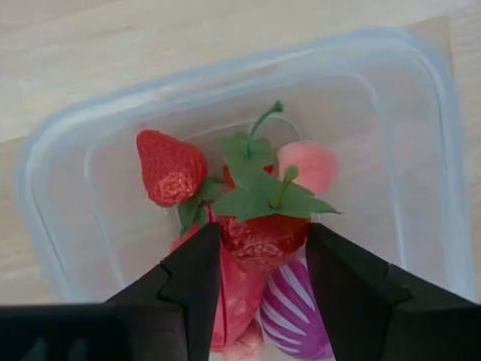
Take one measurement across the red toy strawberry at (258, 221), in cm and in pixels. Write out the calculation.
Physical size: about 3.4 cm
Opposite edges: (228, 249), (299, 185)
Size in the image = sqrt((299 - 228)^2 + (249 - 185)^2) = 96 px
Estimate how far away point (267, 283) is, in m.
0.158
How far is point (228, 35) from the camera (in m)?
0.159
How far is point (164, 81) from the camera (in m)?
0.162
